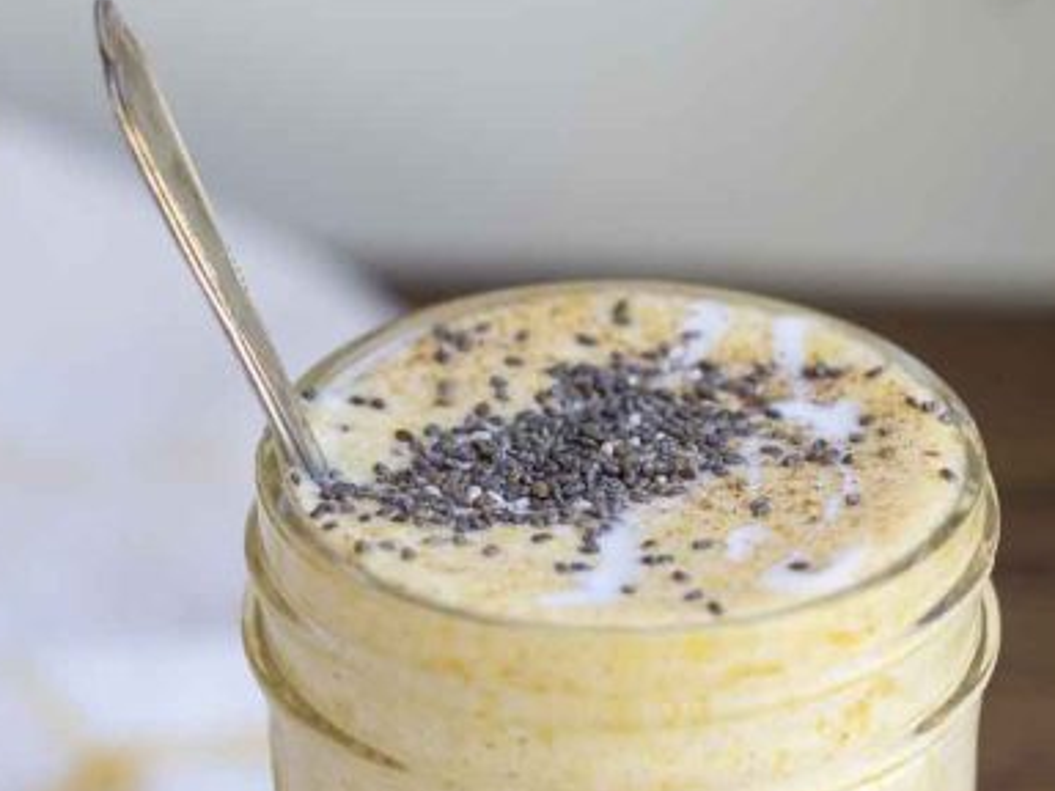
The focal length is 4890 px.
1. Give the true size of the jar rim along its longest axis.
close to 0.071 meters
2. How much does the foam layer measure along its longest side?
About 0.065 meters, I think.
